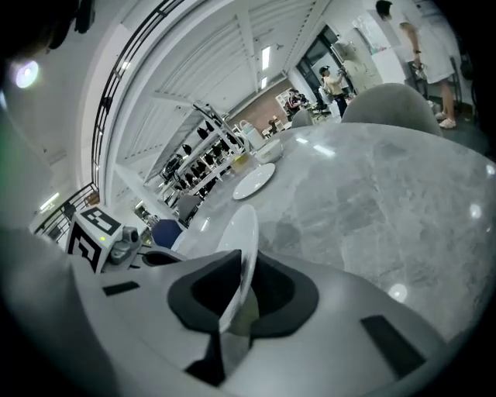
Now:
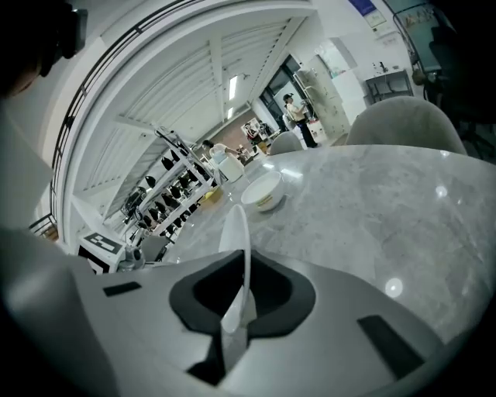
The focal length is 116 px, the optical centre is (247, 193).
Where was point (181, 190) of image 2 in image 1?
[214, 158]
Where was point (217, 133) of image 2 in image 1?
[250, 103]
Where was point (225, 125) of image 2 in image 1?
[259, 95]
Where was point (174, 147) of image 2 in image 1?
[209, 118]
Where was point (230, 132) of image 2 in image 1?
[264, 103]
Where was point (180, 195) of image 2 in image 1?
[213, 162]
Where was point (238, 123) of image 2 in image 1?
[272, 93]
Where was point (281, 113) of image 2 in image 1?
[319, 85]
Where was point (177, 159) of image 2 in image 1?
[212, 129]
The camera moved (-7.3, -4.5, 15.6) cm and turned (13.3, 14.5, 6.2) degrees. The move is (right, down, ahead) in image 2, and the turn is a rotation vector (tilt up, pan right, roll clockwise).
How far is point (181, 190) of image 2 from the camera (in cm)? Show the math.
In image 1: (214, 158)
Lens distortion: small
Without the rotation = (214, 158) rotated by (-13.3, -14.5, -6.2) degrees = (179, 189)
Disparity in x = 179 − 181 = -2 px, too small to triangulate
Depth by eye ≈ 189.9 cm
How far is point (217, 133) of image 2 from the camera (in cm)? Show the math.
In image 1: (250, 103)
Lens distortion: too large to triangulate
Depth by eye ≈ 456.2 cm
